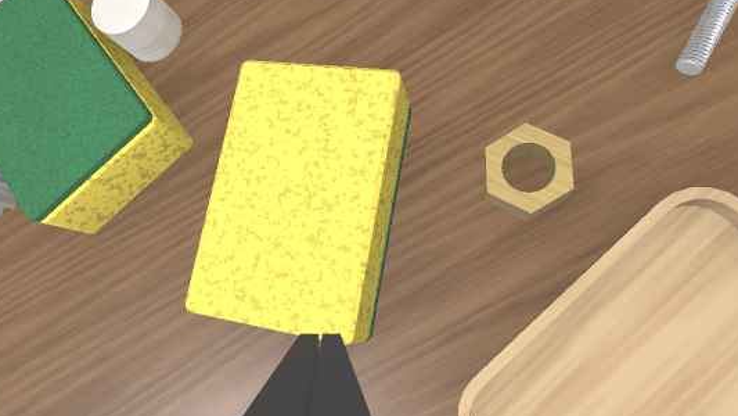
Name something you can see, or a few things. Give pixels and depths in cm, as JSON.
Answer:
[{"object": "nut", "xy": [539, 150], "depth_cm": 21.3}, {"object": "tray", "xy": [655, 345], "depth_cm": 19.6}, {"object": "sponge", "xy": [303, 200], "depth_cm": 20.2}, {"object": "cylinder", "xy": [136, 18], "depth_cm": 24.8}, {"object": "bolt", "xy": [720, 10], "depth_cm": 20.8}]

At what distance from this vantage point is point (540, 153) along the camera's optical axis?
0.705ft

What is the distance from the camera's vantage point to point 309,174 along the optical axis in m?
0.204

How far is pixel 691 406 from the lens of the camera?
0.623ft

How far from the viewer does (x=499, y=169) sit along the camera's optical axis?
208mm

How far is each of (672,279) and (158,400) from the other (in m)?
0.222

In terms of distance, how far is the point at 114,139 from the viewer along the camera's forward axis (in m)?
0.223

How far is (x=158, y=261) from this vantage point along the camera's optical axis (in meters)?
0.251

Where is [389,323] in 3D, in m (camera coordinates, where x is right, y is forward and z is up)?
(0.009, 0.221, -0.049)

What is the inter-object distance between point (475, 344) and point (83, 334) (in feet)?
0.611

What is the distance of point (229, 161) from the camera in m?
0.213

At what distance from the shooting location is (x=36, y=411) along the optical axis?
248 mm

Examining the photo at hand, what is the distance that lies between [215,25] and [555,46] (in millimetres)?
170

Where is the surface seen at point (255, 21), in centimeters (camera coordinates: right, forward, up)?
(-5.9, 26.8, 9.6)

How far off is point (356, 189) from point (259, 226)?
4.1 centimetres
